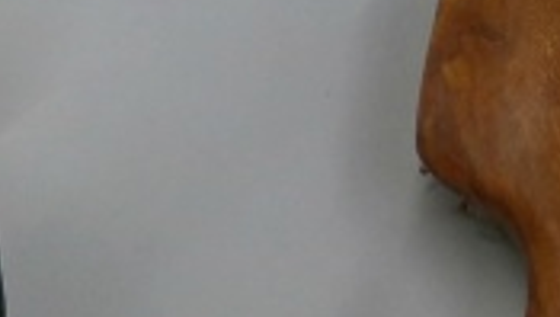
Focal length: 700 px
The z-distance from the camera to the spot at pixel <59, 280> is 193 millimetres.
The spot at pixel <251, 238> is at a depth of 202 millimetres.
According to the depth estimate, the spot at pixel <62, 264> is 197 millimetres from the camera.
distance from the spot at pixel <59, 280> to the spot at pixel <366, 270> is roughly 86 millimetres
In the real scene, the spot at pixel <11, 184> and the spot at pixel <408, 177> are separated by 125 millimetres, point to point.
